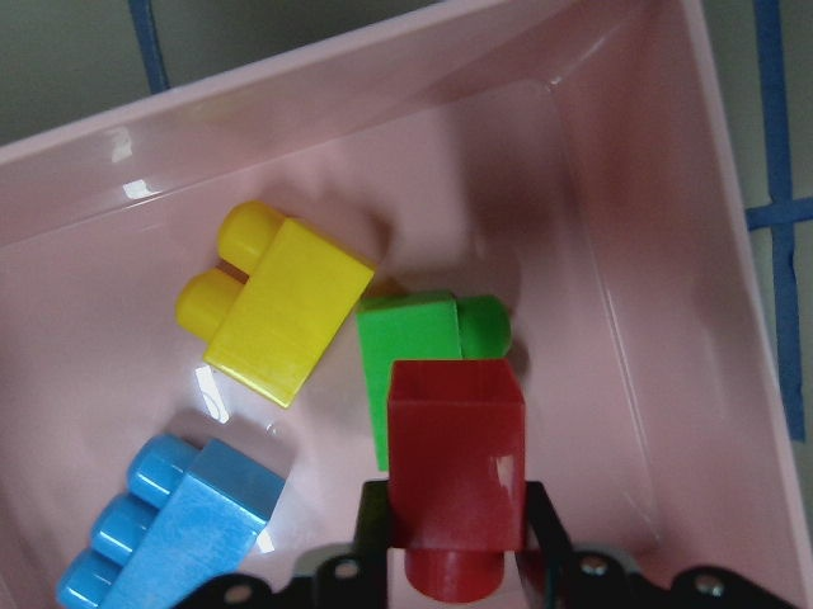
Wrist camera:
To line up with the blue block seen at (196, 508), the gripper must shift left.
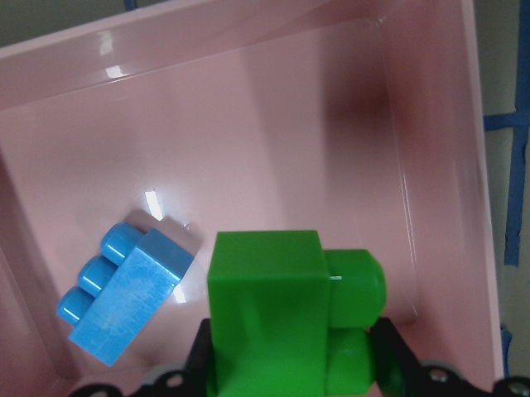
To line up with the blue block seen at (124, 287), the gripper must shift left.
